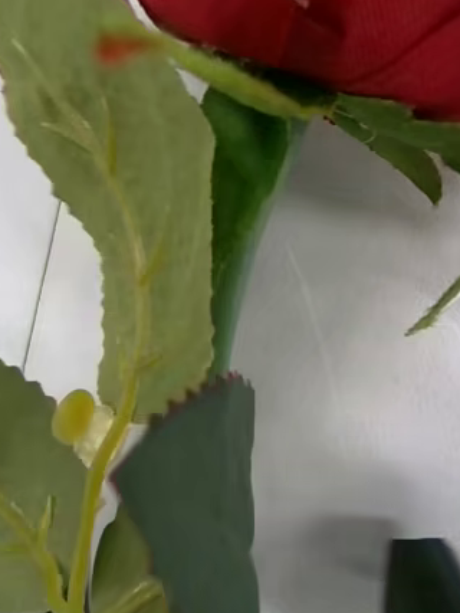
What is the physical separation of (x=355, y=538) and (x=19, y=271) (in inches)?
3.28

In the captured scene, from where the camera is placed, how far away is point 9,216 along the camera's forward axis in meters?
0.110

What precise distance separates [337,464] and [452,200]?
5.2 cm

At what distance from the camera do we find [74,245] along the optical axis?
0.355 feet

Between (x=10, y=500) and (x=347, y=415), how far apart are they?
0.193 ft

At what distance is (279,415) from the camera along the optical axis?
108mm

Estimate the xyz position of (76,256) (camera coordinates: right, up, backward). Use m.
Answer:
(-0.030, 0.010, -0.109)

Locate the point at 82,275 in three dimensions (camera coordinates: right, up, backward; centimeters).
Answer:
(-2.9, 0.6, -10.9)

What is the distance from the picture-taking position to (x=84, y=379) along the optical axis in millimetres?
113

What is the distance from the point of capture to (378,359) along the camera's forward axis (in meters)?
0.103

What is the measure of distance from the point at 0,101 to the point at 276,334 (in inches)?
2.71

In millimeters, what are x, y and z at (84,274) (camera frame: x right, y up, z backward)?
(-28, 6, -109)

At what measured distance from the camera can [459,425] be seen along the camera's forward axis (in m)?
0.103

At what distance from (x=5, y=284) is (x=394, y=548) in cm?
8.9

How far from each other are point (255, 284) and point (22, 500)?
0.052m

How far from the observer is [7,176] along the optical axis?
4.26 inches

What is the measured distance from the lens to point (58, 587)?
0.269 ft

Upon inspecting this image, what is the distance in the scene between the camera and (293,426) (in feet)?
0.354
